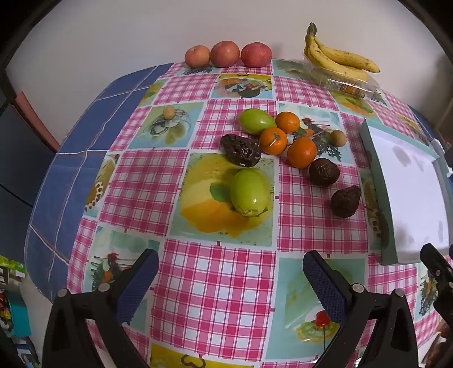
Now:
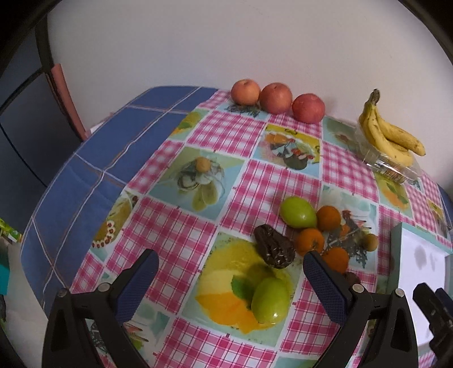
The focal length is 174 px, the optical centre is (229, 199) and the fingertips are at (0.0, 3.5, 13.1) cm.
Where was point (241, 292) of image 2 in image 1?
[221, 196]
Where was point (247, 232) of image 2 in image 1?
[215, 148]
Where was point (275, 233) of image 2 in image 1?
[237, 136]
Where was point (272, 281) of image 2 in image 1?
[243, 171]
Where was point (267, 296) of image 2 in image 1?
[241, 183]
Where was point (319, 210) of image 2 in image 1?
[277, 116]
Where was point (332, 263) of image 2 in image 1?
[300, 151]
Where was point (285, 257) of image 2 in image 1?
[251, 150]
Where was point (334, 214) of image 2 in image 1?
[289, 115]
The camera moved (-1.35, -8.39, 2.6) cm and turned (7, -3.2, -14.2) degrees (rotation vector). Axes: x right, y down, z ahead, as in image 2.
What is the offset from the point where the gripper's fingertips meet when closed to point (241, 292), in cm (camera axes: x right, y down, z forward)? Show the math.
Match in image 1: (221, 196)
Lens distortion: too large to triangulate
Depth ~ 17.5 cm
Right of the camera ~ 1.4 cm
Down from the camera ~ 10.4 cm
Offset = (right, down, depth) - fingertips = (1.4, 10.4, 17.5) - (0.0, 3.5, 13.1) = (1.4, 6.9, 4.4) cm
Would closing now pinch that exact spot? no
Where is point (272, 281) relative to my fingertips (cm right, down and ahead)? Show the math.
Match in image 1: (243, 171)
Lens distortion: too large to triangulate
Depth ~ 15.6 cm
Right of the camera ~ 4.3 cm
Down from the camera ~ 8.2 cm
Offset = (right, down, depth) - fingertips = (4.3, 8.2, 15.6) - (0.0, 3.5, 13.1) = (4.3, 4.7, 2.5) cm
Would closing now pinch that exact spot? no
